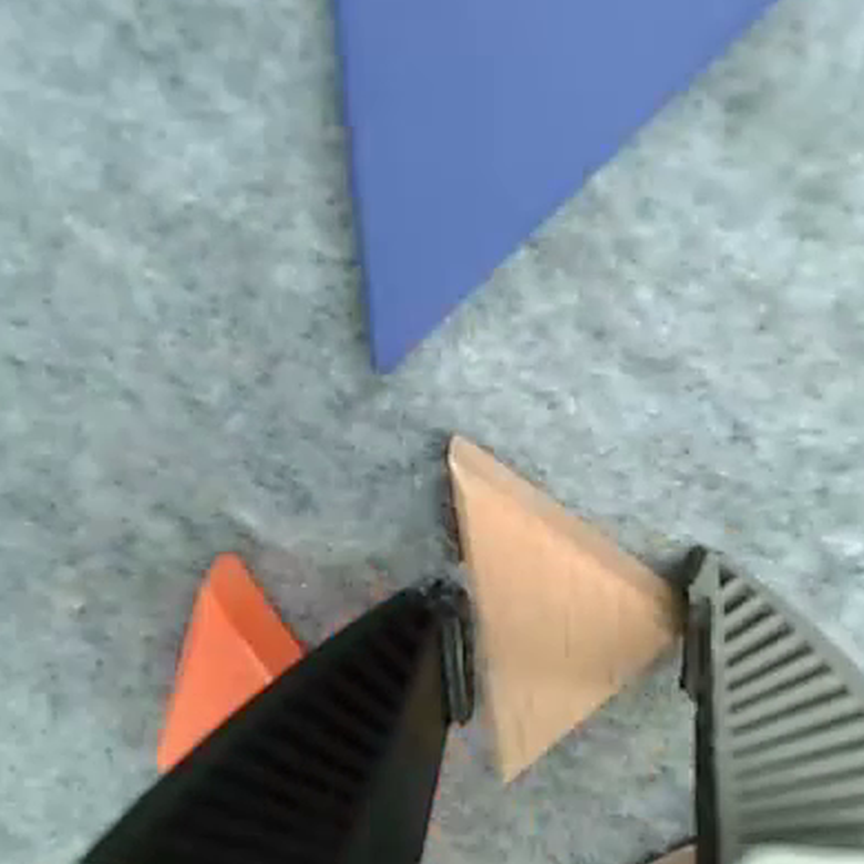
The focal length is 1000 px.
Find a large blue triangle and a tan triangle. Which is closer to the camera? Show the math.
Large blue triangle: at (508, 40), depth ≈ 7.8 cm
Tan triangle: at (579, 616), depth ≈ 11.0 cm
Compare the depths: 7.8 < 11.0
Closer: large blue triangle
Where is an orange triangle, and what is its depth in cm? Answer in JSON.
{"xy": [238, 645], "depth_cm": 11.8}
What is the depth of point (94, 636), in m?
0.133
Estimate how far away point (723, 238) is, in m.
0.089
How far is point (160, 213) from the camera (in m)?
0.097
